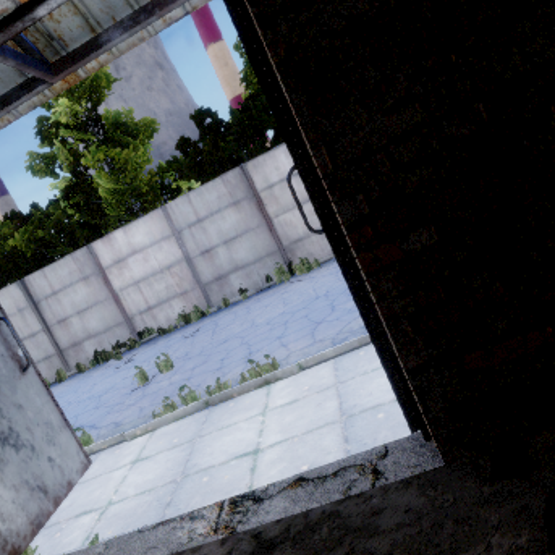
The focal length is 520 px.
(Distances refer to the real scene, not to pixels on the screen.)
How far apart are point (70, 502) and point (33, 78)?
209 inches

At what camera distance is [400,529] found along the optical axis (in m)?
1.70

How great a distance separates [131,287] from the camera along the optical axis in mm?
17207

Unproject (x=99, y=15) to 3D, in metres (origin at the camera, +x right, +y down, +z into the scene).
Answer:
(-1.13, -1.62, 3.36)

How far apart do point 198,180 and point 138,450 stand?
13498mm

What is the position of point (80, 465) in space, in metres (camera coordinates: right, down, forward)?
(-1.44, 1.38, 3.54)

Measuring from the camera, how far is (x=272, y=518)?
2.06 metres

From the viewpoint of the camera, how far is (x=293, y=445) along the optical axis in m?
5.32

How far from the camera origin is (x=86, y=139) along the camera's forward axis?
19814mm

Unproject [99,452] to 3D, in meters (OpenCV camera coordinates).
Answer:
(-2.87, 2.83, 7.88)

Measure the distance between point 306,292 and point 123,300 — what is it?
24.1 feet

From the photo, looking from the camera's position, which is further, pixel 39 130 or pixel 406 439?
pixel 39 130

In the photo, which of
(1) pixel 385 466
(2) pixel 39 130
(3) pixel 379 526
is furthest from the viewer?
(2) pixel 39 130

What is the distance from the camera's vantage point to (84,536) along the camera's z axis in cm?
527

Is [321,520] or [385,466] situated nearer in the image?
[321,520]

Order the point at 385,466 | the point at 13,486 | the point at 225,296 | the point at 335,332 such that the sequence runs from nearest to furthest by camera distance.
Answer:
the point at 385,466 < the point at 13,486 < the point at 335,332 < the point at 225,296

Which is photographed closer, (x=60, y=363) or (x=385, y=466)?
(x=385, y=466)

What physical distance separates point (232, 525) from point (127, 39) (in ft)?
10.2

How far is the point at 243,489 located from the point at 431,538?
3573 millimetres

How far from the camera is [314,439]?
5.26 m

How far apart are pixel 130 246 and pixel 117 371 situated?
15.1ft

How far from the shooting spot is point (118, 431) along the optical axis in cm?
853

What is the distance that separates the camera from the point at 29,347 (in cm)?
1772
